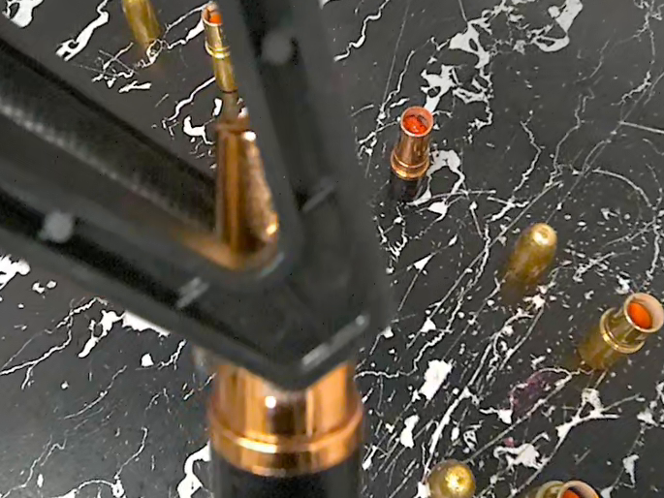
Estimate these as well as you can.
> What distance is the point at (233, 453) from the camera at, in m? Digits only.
0.079
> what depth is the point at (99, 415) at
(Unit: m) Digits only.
0.329
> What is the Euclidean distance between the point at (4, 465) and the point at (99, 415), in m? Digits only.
0.049
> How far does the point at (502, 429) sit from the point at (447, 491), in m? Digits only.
0.053
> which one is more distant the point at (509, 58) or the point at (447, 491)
point at (509, 58)
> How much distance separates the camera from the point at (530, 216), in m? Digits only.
0.368
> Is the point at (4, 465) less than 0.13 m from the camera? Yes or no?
no
